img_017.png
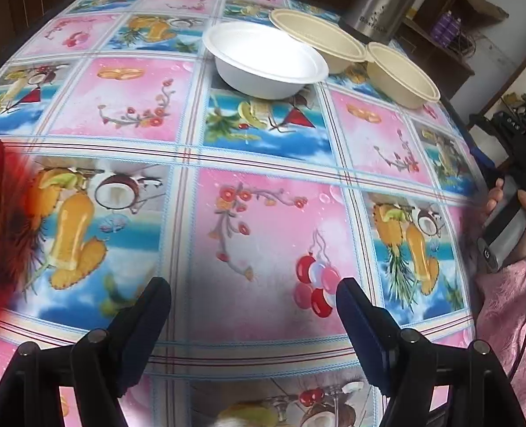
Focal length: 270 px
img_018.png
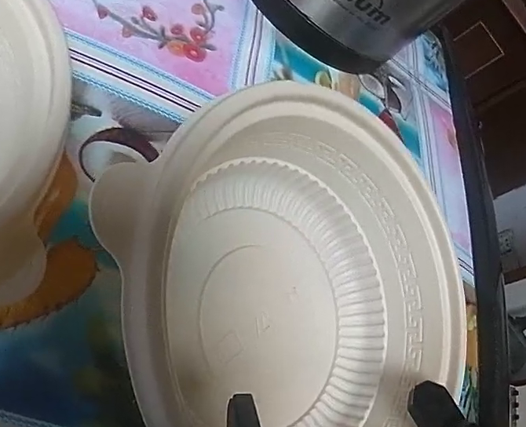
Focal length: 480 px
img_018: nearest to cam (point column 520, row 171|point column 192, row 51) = point column 192, row 51
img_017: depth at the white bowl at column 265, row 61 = 27.8 centimetres
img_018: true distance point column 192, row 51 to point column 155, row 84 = 3.4 centimetres
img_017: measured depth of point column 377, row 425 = 13.4 centimetres
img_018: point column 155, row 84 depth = 19.5 centimetres
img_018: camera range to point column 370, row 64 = 29.1 centimetres
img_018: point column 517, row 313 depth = 120.3 centimetres
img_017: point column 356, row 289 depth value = 10.2 centimetres
